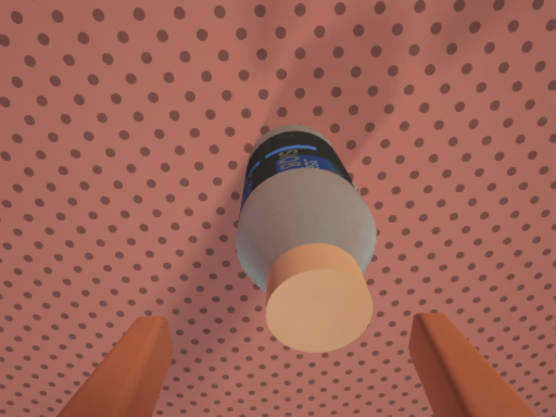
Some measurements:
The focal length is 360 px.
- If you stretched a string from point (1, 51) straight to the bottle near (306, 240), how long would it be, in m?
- 0.182 metres
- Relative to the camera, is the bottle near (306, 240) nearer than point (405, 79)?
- Yes
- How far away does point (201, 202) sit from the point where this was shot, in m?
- 0.215 metres
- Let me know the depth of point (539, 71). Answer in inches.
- 7.4 inches
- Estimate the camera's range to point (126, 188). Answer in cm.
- 21.0 centimetres
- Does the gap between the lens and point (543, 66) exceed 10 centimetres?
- Yes
